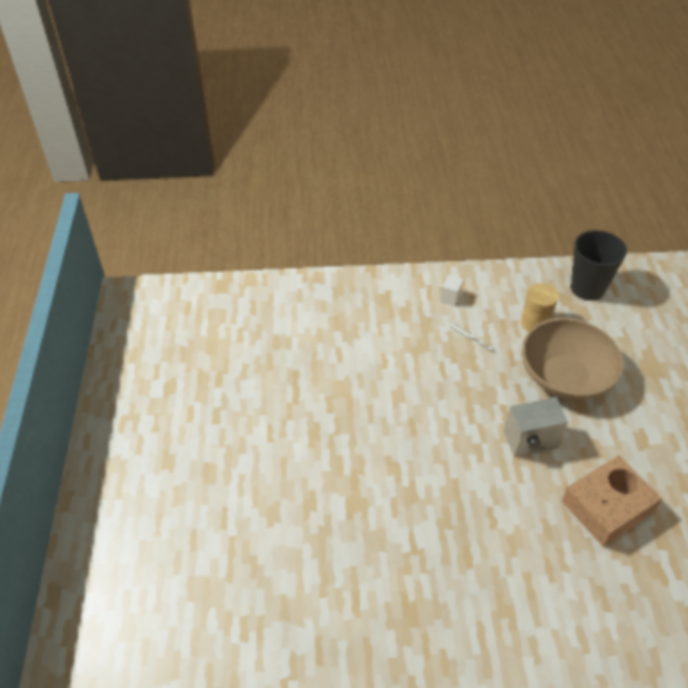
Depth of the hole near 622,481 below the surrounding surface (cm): 3.3 cm
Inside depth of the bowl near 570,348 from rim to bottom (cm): 4.0 cm
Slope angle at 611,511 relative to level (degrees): 2 degrees
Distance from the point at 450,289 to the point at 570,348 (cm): 18.8 cm
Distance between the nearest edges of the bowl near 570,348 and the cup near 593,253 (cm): 7.7 cm
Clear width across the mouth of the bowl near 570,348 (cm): 12.5 cm
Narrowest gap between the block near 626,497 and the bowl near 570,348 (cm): 8.6 cm
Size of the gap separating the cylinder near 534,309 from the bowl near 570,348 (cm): 1.0 cm
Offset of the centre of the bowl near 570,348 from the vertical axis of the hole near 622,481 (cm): 18.7 cm
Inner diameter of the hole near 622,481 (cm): 3.5 cm
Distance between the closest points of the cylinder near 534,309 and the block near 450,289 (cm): 9.5 cm
